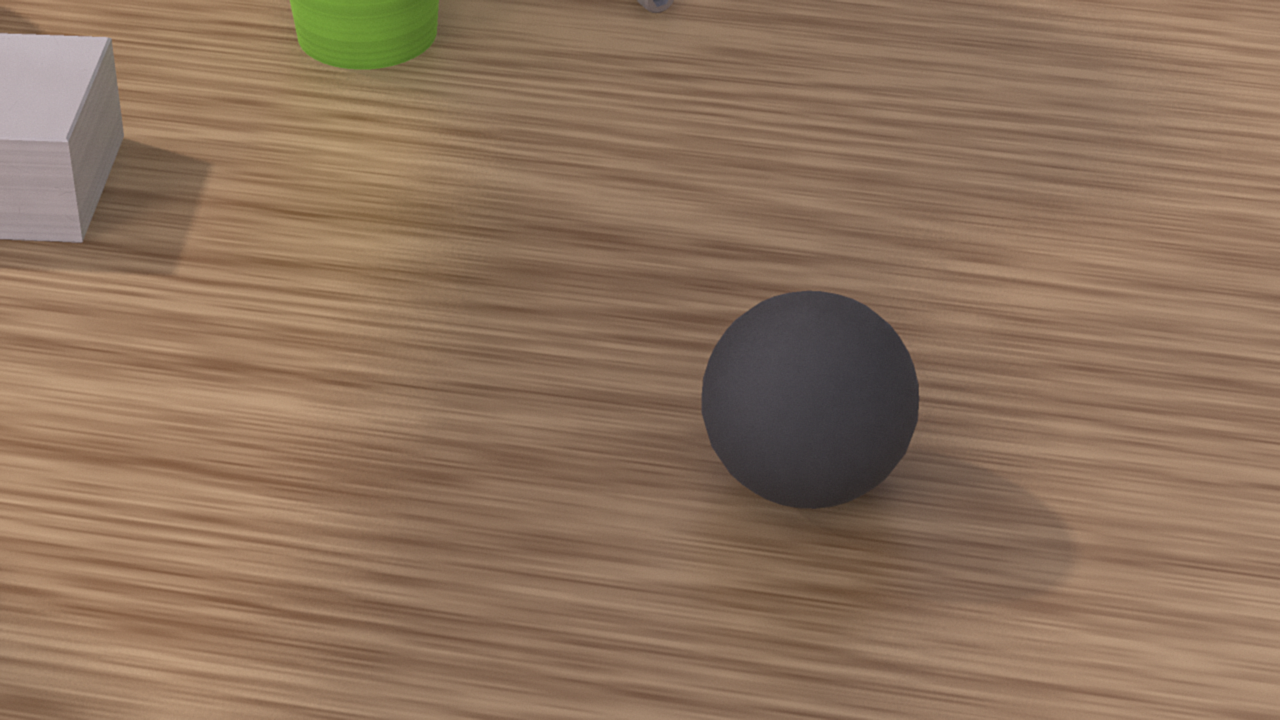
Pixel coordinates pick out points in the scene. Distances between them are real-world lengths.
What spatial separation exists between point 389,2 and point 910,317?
20.8 centimetres

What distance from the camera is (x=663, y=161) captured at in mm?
930

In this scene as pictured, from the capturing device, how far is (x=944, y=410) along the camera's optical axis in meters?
0.83

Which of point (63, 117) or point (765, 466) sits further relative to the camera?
point (63, 117)

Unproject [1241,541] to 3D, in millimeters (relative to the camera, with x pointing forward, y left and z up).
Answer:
(786, -156, -47)

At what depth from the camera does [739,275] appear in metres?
0.88

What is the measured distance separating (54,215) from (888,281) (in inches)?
9.66

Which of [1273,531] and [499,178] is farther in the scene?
[499,178]

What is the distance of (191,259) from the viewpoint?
0.89m

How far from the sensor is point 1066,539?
78.7 centimetres

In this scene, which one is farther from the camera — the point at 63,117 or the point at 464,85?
the point at 464,85

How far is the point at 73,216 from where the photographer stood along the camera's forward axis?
2.923ft

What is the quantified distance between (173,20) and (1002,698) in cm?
40.5

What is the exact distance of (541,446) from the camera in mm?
819

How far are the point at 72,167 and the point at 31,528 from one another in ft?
0.44

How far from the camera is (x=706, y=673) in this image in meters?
0.75

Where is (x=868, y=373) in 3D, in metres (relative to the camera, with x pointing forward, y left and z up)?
(0.765, -0.058, -0.003)
